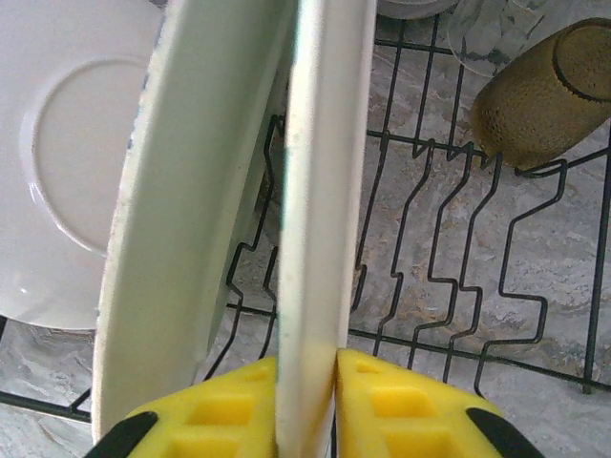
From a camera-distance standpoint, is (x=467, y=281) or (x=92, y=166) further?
(x=467, y=281)

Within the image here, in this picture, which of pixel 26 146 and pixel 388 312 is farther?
pixel 388 312

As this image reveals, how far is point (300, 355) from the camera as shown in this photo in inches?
2.43

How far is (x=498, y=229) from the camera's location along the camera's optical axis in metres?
0.29

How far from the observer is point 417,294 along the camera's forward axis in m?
0.29

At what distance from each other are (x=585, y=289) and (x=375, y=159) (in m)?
0.19

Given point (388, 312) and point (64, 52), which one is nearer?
point (64, 52)

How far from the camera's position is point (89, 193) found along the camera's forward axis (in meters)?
0.19

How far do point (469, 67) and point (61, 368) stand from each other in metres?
0.40

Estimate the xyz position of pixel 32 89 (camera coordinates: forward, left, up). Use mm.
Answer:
(166, 123, 63)

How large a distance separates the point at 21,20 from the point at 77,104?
39mm

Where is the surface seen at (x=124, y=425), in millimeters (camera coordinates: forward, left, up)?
(60, 30, -32)

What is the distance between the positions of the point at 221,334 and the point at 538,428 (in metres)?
0.24

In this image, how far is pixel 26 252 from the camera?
0.567 feet

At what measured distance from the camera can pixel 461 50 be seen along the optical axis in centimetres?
29.3

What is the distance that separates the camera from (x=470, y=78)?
31.1 centimetres

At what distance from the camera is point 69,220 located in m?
0.18

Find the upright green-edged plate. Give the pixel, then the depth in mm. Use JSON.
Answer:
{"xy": [326, 172], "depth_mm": 65}
